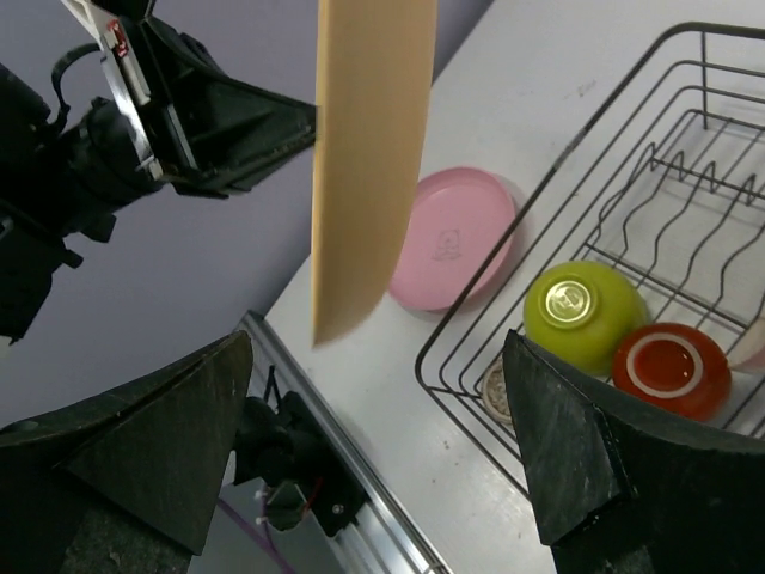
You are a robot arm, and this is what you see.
Tell me which way, left or right, the TCP should go for the lime-green bowl near [582, 307].
A. right B. left
A
how far sideways is the dish rack near [654, 191] from the tool tip
A. 27.5 centimetres left B. 27.5 centimetres right
B
From the tips of the fingers, how far forward along the approach axis is the dish rack near [654, 191]?
A. 58.3 centimetres B. 111.6 centimetres C. 30.5 centimetres D. 213.7 centimetres
C
How much more must the gripper move forward for its fingers to be level with the lime-green bowl near [582, 307]?
A. 8.4 centimetres B. 16.5 centimetres C. 4.3 centimetres
B
